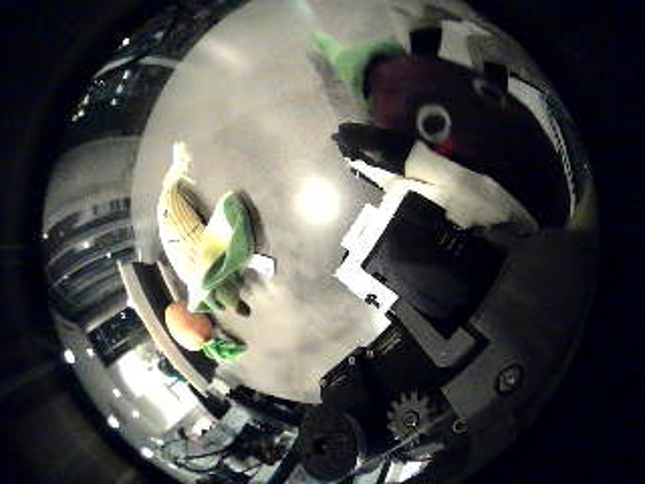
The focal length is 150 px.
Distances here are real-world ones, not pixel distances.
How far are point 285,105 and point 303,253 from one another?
13.4 cm

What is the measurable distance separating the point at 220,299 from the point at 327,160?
15.6cm

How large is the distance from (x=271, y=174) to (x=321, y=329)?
0.539 feet

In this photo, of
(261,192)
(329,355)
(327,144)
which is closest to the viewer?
(327,144)

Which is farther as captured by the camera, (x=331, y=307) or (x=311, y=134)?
(x=331, y=307)

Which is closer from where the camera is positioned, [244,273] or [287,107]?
[287,107]

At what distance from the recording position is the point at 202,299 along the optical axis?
0.120m

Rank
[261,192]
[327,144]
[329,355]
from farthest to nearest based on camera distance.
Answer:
1. [329,355]
2. [261,192]
3. [327,144]

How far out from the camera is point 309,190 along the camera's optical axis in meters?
0.118

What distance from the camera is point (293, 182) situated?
0.120 metres

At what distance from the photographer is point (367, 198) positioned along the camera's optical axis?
10.6 centimetres

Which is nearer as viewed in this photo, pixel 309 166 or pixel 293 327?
pixel 309 166

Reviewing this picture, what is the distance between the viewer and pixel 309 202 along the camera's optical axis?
4.72 inches

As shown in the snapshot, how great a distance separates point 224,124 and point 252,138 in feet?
0.184

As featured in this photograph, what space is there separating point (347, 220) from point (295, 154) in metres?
0.069

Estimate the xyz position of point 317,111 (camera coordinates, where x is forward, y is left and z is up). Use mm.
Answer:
(99, 3, 101)

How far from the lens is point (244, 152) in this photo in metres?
0.127

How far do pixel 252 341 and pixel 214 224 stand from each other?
199mm

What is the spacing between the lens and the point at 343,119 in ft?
0.313

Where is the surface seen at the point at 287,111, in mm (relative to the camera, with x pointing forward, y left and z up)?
(105, 29, 110)

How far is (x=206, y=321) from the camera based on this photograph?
222 millimetres

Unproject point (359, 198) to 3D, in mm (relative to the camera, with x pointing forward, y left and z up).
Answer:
(107, -29, 30)

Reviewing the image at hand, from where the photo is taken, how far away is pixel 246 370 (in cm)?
27.2
